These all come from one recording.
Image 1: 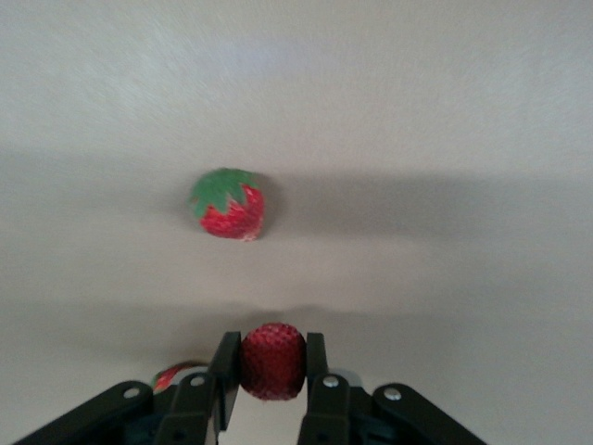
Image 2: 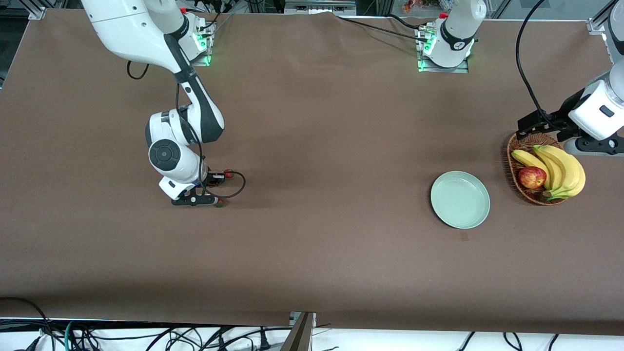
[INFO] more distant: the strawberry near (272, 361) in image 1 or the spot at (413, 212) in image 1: the spot at (413, 212) in image 1
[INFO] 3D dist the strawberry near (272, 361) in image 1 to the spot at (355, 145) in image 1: 4.0 inches
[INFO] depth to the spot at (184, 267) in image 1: 7.1 inches
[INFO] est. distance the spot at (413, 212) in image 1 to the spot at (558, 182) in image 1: 2.8 inches
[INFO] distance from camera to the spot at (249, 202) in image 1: 5.8 inches
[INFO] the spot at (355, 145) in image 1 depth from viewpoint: 6.5 inches
